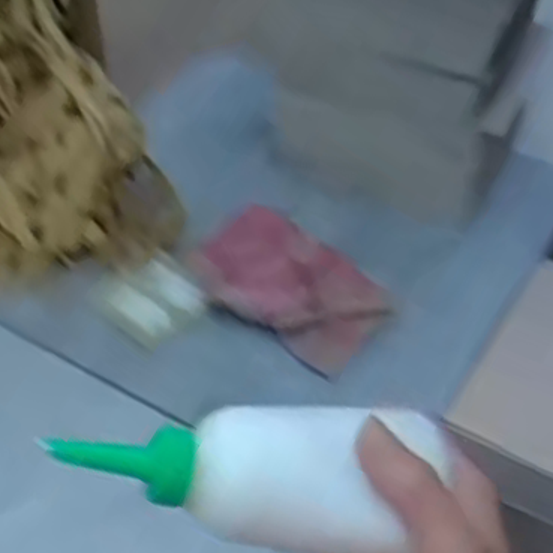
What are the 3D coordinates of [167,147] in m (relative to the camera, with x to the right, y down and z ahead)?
(-0.109, -0.129, 0.896)

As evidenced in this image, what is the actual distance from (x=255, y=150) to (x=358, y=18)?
0.199 meters

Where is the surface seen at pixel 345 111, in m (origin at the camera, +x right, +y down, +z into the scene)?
(0.055, -0.130, 0.709)

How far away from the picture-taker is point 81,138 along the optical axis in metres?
0.697

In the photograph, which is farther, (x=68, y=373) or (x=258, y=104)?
(x=258, y=104)

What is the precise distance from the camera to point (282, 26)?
2.252ft

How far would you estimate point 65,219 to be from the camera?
67.1 centimetres

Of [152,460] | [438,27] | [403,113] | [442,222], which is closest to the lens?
[152,460]

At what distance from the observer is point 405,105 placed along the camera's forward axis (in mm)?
674

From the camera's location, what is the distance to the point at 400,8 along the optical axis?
600 millimetres

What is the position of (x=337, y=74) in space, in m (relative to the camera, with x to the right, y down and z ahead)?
(0.047, -0.154, 0.682)

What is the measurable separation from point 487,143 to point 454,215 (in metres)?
0.084

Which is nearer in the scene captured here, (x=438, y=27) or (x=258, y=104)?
(x=438, y=27)

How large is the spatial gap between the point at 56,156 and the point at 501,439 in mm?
400

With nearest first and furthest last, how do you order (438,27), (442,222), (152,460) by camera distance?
(152,460) < (438,27) < (442,222)

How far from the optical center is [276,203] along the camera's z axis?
802 millimetres

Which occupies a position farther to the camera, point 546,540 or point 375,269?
point 375,269

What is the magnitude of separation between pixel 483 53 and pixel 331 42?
116mm

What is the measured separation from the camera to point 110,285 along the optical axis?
0.677 m

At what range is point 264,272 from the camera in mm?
655

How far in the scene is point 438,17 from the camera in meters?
0.593

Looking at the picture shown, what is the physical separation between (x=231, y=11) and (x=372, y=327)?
0.644 metres

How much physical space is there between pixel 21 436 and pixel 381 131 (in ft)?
1.162
